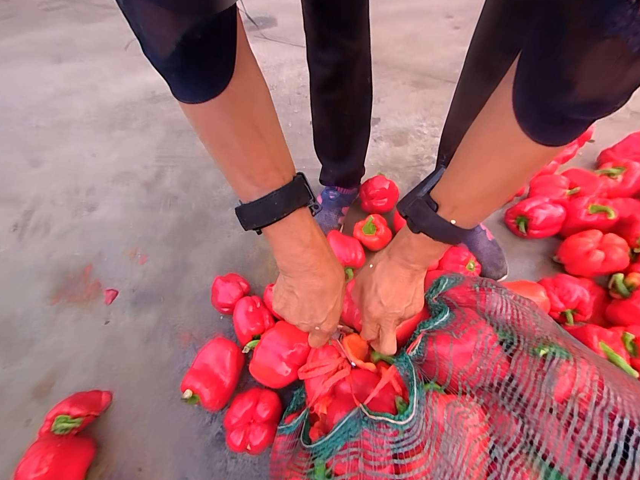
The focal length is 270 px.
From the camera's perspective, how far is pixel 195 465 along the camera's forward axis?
0.41 metres

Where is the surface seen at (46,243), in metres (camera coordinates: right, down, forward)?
(-0.685, 0.008, 0.684)

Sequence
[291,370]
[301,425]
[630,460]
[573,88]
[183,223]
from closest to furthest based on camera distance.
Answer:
1. [573,88]
2. [630,460]
3. [301,425]
4. [291,370]
5. [183,223]

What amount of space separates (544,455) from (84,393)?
2.077 ft

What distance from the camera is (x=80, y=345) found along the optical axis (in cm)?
52.6

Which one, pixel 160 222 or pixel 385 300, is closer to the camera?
pixel 385 300

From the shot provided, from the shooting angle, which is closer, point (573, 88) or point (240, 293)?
point (573, 88)

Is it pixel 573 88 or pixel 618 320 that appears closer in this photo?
pixel 573 88

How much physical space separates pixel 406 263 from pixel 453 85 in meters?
1.01

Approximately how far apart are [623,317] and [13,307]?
1.16 m

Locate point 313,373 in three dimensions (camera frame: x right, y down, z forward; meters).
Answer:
(-0.008, 0.183, 0.372)

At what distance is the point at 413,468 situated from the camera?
0.26 meters

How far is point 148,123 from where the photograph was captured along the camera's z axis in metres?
0.96

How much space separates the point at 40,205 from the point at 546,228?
125.0 centimetres

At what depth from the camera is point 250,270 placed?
0.60 m

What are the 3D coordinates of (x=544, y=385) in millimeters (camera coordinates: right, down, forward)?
(223, 144, 268)

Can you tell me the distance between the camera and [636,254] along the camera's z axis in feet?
1.61

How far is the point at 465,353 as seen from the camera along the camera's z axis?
1.010ft

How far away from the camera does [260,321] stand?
477 millimetres

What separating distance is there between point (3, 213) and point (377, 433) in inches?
41.72

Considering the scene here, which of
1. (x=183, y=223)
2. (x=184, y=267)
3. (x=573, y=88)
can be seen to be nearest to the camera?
(x=573, y=88)

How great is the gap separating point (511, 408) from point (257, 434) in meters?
0.32

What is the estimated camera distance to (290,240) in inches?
9.29
